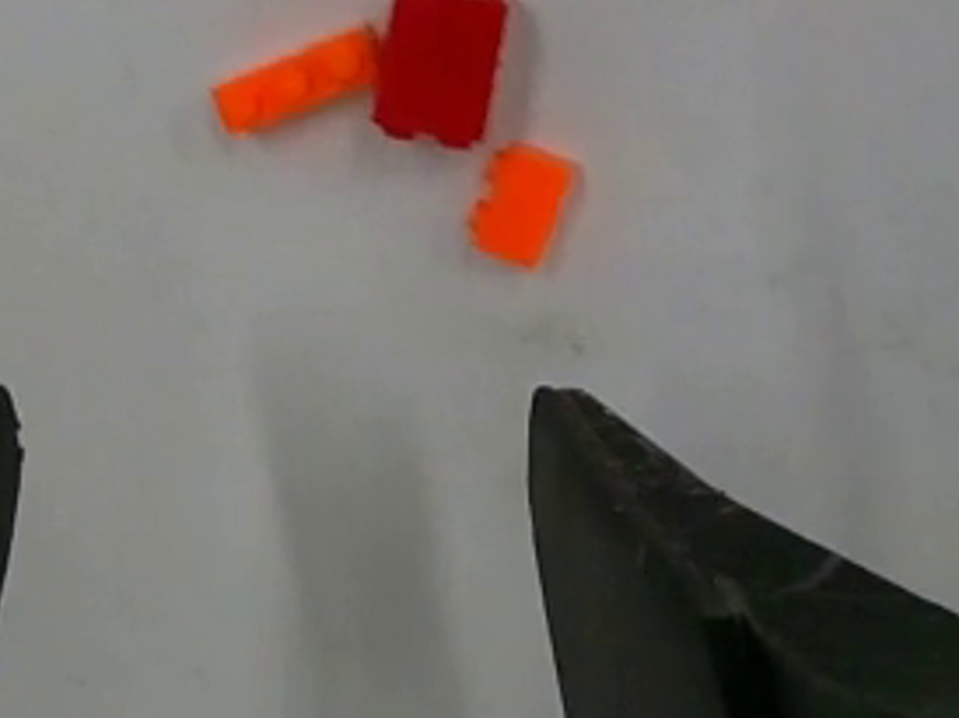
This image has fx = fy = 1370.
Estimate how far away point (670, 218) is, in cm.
20.0
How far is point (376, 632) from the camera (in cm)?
22.5
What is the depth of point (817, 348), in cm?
20.2
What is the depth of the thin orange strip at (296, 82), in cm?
19.6
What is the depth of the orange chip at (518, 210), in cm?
19.6
